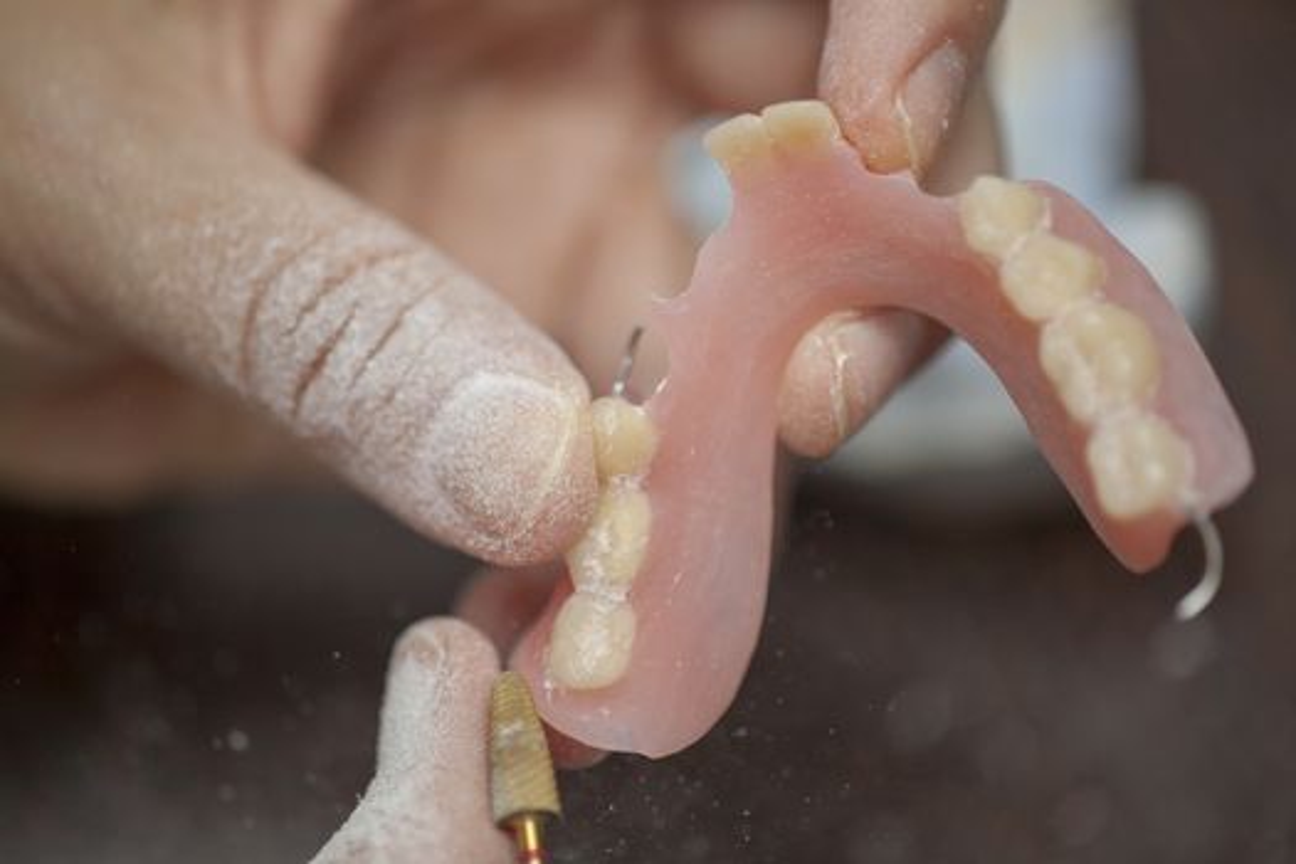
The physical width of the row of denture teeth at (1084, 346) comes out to 9 millimetres.
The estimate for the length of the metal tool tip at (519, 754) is 12 millimetres.
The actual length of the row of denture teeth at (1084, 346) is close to 31 millimetres.
